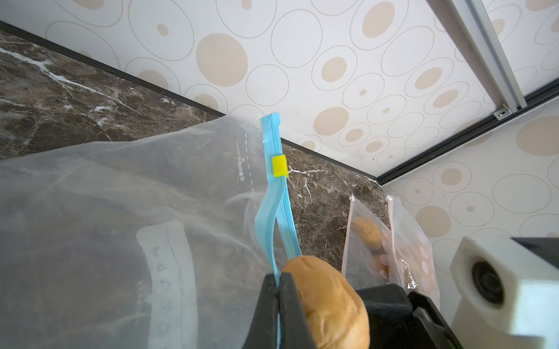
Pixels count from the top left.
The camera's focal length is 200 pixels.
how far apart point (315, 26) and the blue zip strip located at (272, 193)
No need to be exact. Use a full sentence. The 3D distance between point (315, 26) and the blue zip strip located at (272, 193) comes to 15 inches.
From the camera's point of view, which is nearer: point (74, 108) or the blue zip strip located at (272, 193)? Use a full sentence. Of point (74, 108) and the blue zip strip located at (272, 193), nearest the camera position is the blue zip strip located at (272, 193).
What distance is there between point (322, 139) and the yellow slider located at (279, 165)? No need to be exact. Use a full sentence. In the real scene, point (322, 139) and the yellow slider located at (279, 165) are separated by 21 inches, point to point.
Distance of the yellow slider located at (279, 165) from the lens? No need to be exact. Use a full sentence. The distance from the camera to the yellow slider located at (279, 165) comes out to 5 inches.
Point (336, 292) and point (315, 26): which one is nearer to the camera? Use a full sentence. Of point (336, 292) and point (315, 26), the lower depth value goes to point (336, 292).
